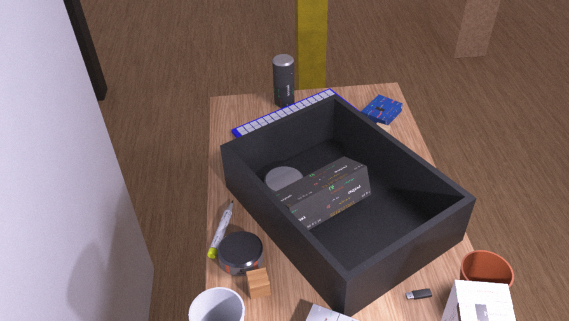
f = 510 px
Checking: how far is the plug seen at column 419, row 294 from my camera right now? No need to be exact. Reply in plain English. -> 90 centimeters or so.
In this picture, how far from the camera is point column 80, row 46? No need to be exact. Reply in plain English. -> It's roughly 243 centimeters from the lens.
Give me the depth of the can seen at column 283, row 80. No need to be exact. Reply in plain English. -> 126 centimeters.
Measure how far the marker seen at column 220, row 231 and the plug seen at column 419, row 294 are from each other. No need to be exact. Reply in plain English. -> That's roughly 39 centimeters.
